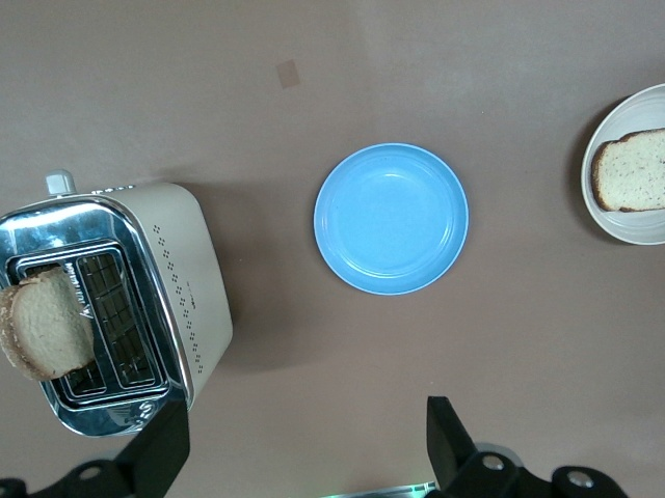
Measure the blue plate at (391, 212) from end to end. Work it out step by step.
Real span ≈ 20.0 cm
Opposite edges: (314, 218), (468, 218)
Span in the image = 468 - 314 = 154 px
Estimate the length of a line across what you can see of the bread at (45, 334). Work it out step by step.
Real span ≈ 9.5 cm
Opposite edges: (21, 282), (64, 374)
Span in the image = √((64 - 21)² + (374 - 282)²) = 102 px
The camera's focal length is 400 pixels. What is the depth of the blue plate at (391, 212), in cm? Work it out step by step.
Depth = focal length · real span / span in the image = 400 · 20.0 / 154 = 51.9 cm
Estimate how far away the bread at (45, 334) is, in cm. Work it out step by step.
Depth = focal length · real span / span in the image = 400 · 9.5 / 102 = 37.3 cm
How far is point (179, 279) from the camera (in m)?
0.423
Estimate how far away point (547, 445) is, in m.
0.626
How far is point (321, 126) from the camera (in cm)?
51.6
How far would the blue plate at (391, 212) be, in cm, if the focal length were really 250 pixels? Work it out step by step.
Depth = focal length · real span / span in the image = 250 · 20.0 / 154 = 32.5 cm
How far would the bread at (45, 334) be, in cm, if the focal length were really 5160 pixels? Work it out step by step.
Depth = focal length · real span / span in the image = 5160 · 9.5 / 102 = 480.6 cm
